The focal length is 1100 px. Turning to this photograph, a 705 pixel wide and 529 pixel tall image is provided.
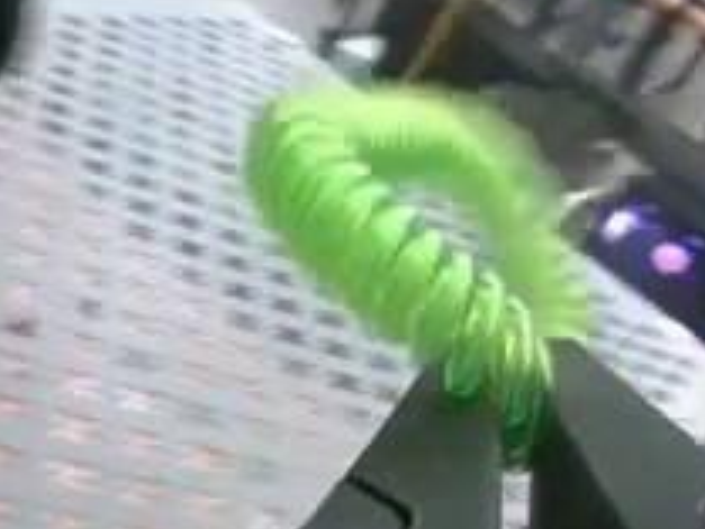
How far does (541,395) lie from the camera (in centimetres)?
9.3

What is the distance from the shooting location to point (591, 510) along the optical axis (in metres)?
0.079

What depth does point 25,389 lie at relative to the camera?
0.423 metres

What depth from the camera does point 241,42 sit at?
0.397m

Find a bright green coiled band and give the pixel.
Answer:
(396, 224)

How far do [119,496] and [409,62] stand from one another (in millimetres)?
2249

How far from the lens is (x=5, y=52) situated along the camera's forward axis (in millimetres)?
176

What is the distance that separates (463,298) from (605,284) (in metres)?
0.262

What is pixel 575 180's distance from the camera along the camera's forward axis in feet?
8.102

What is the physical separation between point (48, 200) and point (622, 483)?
46.7cm

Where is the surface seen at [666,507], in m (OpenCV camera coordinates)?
(0.021, 0.016, 0.072)

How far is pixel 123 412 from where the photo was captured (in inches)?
17.21

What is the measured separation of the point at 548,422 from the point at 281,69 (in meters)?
0.311

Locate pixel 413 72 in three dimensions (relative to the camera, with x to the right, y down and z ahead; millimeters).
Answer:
(147, -455, 2559)

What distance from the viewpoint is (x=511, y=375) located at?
0.095 metres
